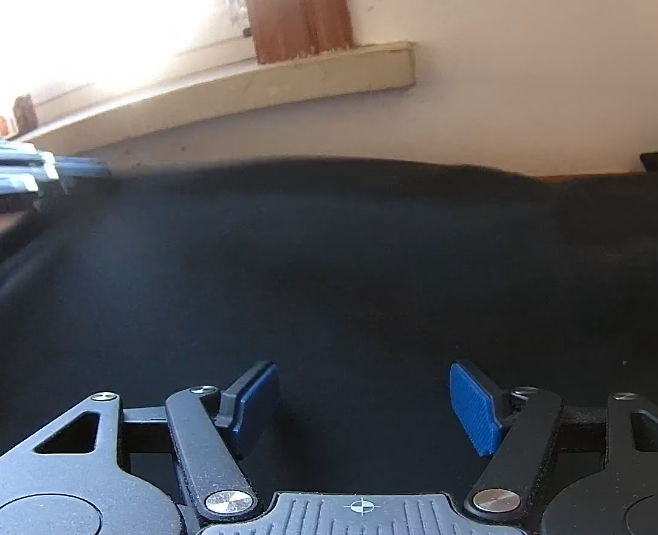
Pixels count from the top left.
<question>Check whether the sill at [234, 89] lies at a greater depth than the surface at [210, 143]. (yes/no)</question>
<answer>no</answer>
